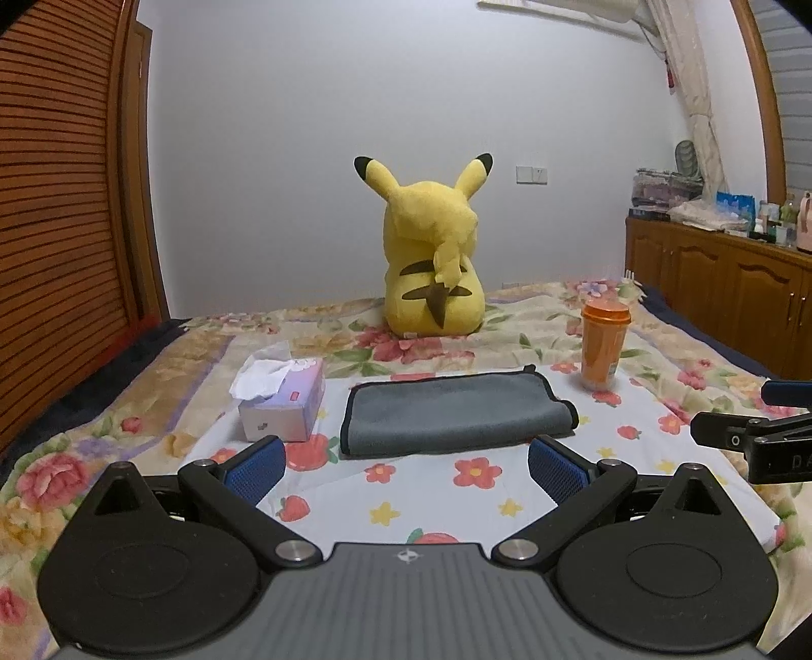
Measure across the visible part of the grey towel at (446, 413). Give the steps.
True size ≈ 29.9 cm
Edge pixels: (341, 425), (569, 400)
Size in the image = √((569 − 341)² + (425 − 400)²) = 229 px
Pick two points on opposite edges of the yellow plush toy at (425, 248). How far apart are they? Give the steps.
True size ≈ 35.2 cm
Edge pixels: (424, 181), (428, 336)
Size in the image = √((428 − 424)² + (336 − 181)²) = 155 px
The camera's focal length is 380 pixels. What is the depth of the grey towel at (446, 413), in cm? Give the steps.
Depth = focal length × true size / size in the image = 380 × 29.9 / 229 = 49.6 cm
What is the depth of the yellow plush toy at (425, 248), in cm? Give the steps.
Depth = focal length × true size / size in the image = 380 × 35.2 / 155 = 86.3 cm
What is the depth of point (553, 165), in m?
1.669
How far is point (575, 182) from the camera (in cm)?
170.4
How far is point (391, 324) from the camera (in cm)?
88.6
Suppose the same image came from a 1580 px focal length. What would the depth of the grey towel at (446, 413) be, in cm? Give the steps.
Depth = focal length × true size / size in the image = 1580 × 29.9 / 229 = 206.3 cm
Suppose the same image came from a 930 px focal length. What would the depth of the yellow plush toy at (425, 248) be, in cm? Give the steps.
Depth = focal length × true size / size in the image = 930 × 35.2 / 155 = 211.2 cm
